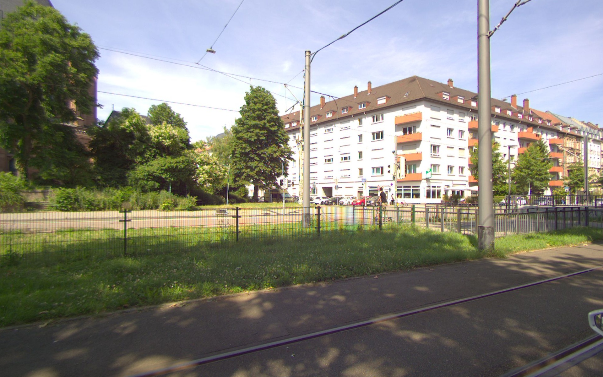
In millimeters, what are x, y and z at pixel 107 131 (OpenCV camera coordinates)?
(-21947, -6351, 34538)

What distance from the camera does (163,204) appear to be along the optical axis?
27282 mm

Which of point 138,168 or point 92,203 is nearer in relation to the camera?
point 92,203

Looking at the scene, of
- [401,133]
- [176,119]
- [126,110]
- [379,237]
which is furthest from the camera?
[176,119]

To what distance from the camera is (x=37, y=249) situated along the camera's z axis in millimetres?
7735

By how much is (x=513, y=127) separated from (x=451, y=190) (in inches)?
743

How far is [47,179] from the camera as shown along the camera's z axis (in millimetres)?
29498

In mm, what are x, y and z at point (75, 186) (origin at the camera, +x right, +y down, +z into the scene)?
(-18845, -366, 25561)

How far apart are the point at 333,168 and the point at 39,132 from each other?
43051mm

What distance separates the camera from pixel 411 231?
10.3 meters

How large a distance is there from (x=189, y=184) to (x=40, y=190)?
12.9 metres

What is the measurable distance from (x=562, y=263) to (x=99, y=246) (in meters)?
10.9

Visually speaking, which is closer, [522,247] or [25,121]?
[522,247]

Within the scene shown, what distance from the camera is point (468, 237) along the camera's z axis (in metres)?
8.97

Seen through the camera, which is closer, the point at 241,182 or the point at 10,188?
the point at 10,188

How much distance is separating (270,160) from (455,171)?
3019cm

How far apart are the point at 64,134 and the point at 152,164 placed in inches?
322

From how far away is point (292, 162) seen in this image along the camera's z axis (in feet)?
224

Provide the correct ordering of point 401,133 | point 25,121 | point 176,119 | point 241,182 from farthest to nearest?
point 176,119 > point 401,133 > point 241,182 > point 25,121

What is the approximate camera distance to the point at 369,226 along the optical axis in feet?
40.0

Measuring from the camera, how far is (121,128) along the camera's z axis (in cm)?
3116

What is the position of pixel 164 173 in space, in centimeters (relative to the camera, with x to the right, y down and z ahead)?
(-1383, -161, 3064)

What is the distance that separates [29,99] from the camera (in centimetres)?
2646
